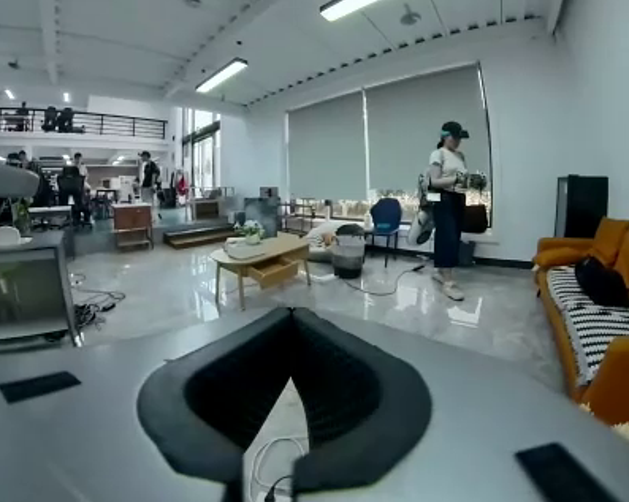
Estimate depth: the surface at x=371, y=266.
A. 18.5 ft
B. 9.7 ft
B.
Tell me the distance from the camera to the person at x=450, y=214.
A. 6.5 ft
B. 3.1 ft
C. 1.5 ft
A.
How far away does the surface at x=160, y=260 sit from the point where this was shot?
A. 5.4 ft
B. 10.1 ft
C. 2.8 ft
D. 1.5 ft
B.
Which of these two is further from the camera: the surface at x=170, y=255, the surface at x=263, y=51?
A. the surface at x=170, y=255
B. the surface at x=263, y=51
A.
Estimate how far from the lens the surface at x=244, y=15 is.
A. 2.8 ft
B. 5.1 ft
B.
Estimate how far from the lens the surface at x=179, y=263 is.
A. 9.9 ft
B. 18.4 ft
A.
